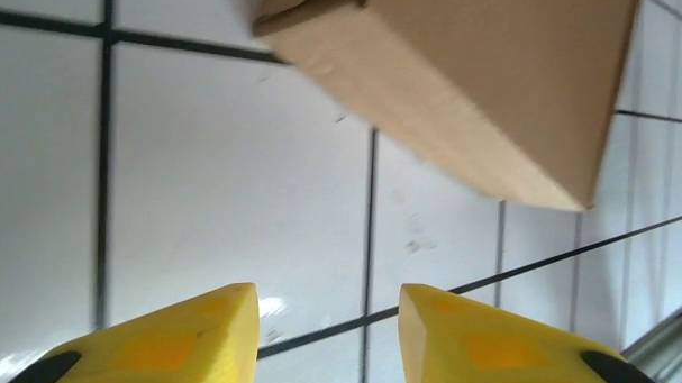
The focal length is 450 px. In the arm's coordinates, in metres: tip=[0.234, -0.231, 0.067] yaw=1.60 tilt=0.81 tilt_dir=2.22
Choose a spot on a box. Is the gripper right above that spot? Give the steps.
Box: at (469, 16)
Where the gripper would land: (206, 248)
Gap right in the image ≈ 0.060 m
Gap up in the image ≈ 0.071 m
Image right, in the arm's axes = (cos(yaw), sin(yaw)) = (cos(1.60), sin(1.60)) = (-0.029, 1.000)
Image up, in the arm's axes = (-sin(yaw), cos(yaw)) = (-1.000, -0.029)
Move = gap right × image right + gap up × image up = 0.060 × (-0.029, 1.000) + 0.071 × (-1.000, -0.029) = (-0.073, 0.058) m
Goal = tip + move = (0.234, -0.231) + (-0.073, 0.058) = (0.161, -0.173) m
Distance to move = √((-0.073)² + 0.058²) = 0.093 m
Lined up (within 0.02 m)? 0.093 ≥ 0.02, so no
